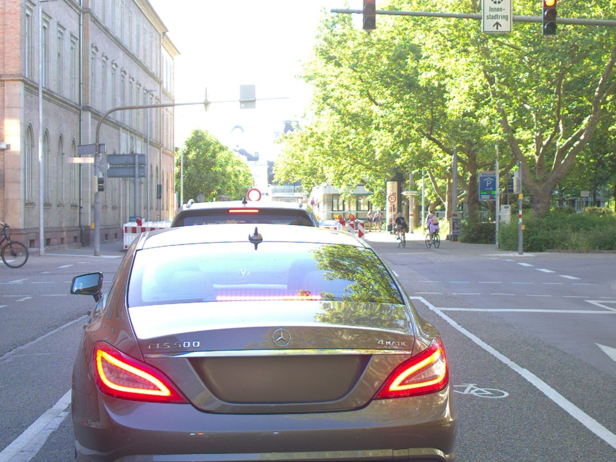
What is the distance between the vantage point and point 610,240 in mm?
48940

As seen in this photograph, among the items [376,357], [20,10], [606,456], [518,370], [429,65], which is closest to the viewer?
[376,357]

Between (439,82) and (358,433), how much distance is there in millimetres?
51820

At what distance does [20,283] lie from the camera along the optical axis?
28.2m

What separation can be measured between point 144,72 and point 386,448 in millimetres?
67933

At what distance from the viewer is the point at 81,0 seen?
53.5 meters

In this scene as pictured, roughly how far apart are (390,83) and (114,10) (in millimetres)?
18029

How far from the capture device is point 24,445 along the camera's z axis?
8.77 m

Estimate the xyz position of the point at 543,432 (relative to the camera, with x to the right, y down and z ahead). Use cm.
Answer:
(166, 140, 928)

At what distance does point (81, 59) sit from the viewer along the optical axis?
5382 cm

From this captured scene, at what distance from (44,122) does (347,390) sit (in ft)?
138

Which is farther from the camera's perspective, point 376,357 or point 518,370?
point 518,370

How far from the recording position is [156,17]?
77.4m

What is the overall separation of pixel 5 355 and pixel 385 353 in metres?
9.28

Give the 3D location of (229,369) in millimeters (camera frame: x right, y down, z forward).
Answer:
(-340, 595, 5722)

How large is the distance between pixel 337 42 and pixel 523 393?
6072cm

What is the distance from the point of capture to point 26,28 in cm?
4423

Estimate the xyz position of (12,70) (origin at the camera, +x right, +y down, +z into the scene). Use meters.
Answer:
(-9.94, -5.37, 44.31)

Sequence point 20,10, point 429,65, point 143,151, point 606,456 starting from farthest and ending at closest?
point 143,151 > point 429,65 > point 20,10 > point 606,456

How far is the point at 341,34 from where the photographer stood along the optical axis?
234ft

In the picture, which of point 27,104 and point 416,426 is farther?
point 27,104

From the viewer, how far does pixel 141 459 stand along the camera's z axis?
18.4 feet

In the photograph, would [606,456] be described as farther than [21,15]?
No
